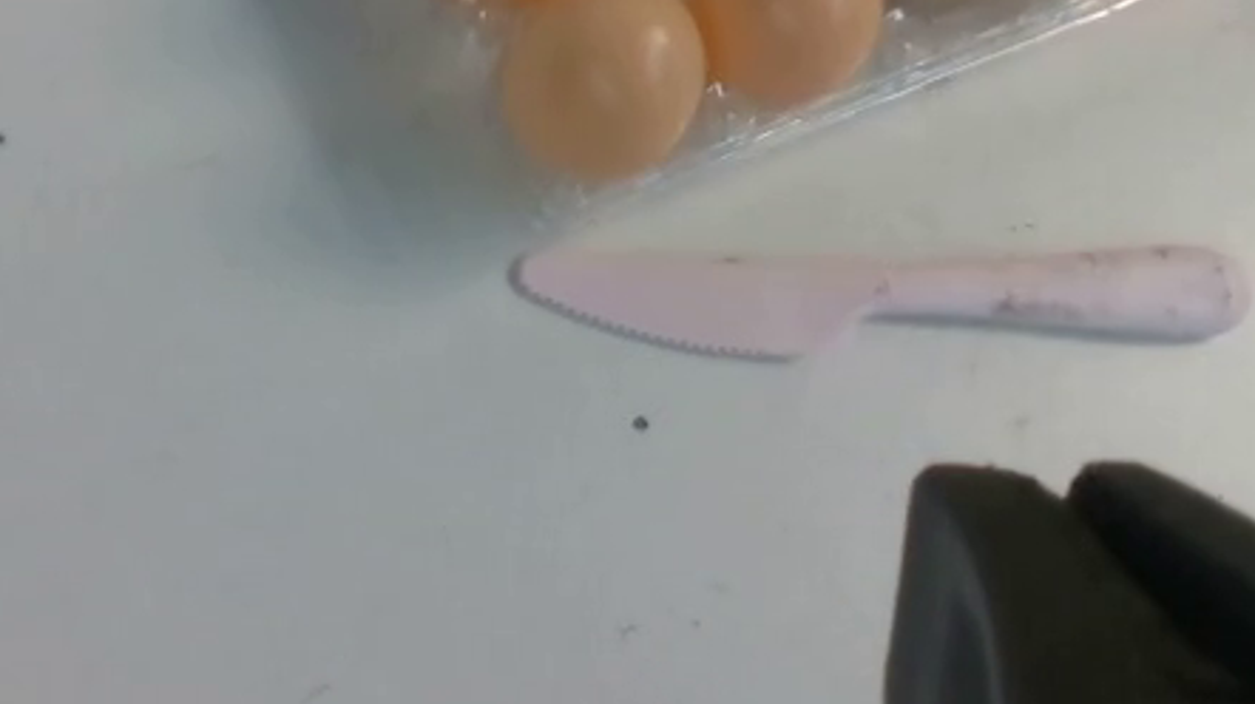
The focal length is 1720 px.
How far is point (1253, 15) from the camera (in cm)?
44.1
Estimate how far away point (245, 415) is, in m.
0.392
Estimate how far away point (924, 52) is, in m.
0.416
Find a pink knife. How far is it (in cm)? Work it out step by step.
Pixel: (856, 290)
Opposite edges: (541, 304), (1247, 301)
Size in pixels = sqrt((1247 - 541)**2 + (304 - 301)**2) = 706 px
Physical size ~ 16.6 cm
Distance = focal length * physical size / size in pixels = 1720 * 16.6 / 706 = 40.4 cm
